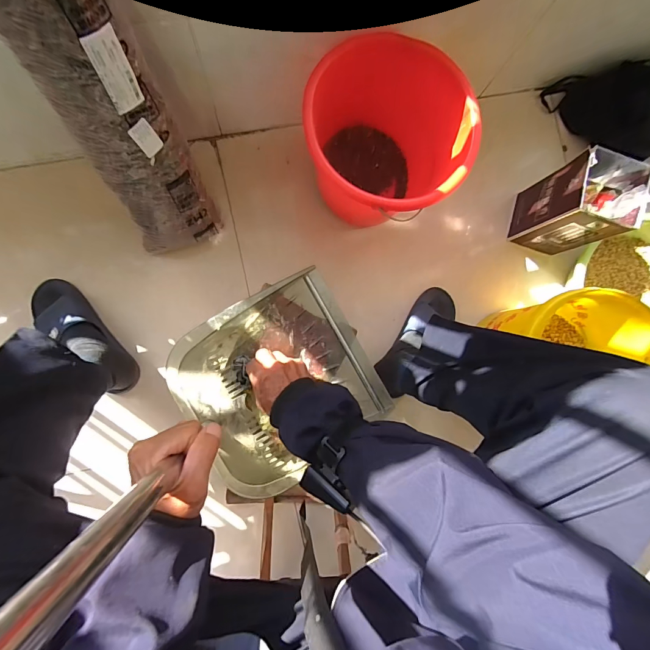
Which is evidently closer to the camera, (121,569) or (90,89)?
(121,569)

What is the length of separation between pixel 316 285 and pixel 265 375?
0.599 feet

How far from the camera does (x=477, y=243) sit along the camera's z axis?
83.6 centimetres

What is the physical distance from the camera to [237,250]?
2.508 feet

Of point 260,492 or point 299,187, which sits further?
point 299,187

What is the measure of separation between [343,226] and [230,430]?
1.598ft

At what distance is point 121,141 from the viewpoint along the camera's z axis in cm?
49.0

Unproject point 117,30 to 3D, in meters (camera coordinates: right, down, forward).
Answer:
(-0.227, -0.322, 0.398)

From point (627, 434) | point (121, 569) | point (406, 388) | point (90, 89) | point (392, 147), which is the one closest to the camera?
point (121, 569)

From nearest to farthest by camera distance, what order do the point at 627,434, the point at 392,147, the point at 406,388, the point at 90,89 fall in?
the point at 627,434 < the point at 90,89 < the point at 406,388 < the point at 392,147

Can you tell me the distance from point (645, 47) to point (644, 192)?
1.440 ft

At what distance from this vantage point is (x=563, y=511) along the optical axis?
33.3cm

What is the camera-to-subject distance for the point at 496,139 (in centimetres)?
85.3

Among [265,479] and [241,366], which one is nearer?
[265,479]

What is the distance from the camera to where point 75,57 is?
1.270ft

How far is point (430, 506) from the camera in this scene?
0.32m

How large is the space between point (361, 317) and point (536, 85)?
65.2 cm

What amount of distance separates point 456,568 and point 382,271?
60.5cm

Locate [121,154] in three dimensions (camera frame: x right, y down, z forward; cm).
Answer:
(-28.3, -23.7, 50.7)

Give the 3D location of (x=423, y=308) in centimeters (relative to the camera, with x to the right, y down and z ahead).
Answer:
(20.4, -3.4, 75.6)

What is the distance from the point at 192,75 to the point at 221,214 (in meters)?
0.24

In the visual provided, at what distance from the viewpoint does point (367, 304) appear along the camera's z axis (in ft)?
2.61

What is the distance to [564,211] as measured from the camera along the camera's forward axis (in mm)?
670
